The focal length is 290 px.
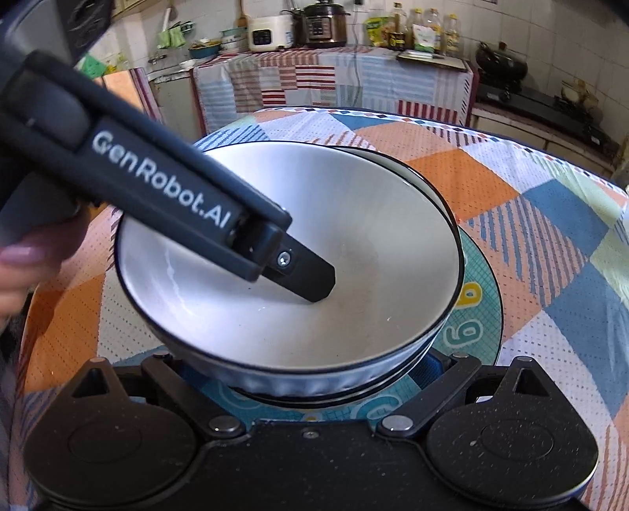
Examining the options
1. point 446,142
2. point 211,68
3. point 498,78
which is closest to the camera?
point 446,142

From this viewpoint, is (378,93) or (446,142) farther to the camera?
(378,93)

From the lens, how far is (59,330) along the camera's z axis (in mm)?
228

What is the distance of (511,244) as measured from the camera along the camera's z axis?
10.33 inches

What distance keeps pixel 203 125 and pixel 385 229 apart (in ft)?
5.673

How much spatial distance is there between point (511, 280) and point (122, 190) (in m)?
0.298

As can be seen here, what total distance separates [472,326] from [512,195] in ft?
0.838

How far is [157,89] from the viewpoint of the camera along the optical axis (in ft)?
4.528

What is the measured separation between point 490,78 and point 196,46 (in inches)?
66.08

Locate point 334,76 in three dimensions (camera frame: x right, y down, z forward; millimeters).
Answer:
(108, -842, 1054)

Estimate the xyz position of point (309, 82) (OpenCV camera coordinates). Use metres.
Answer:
(-0.001, -0.853, 1.115)

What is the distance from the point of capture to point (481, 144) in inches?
16.08

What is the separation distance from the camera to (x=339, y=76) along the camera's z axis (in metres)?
1.046

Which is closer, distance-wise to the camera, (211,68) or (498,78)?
(498,78)

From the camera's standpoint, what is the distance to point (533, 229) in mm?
273

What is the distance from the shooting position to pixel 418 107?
1.028m

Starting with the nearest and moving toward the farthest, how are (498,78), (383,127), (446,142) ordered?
(446,142), (383,127), (498,78)

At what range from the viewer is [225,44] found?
129.0cm

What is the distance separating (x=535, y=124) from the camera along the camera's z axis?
33.11 inches

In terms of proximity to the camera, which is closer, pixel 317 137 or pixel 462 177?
pixel 462 177

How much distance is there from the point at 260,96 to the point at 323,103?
0.332 meters

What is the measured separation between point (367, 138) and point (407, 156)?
0.261 ft

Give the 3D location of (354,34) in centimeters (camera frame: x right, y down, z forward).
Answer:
(23.8, -126.4, 116.0)
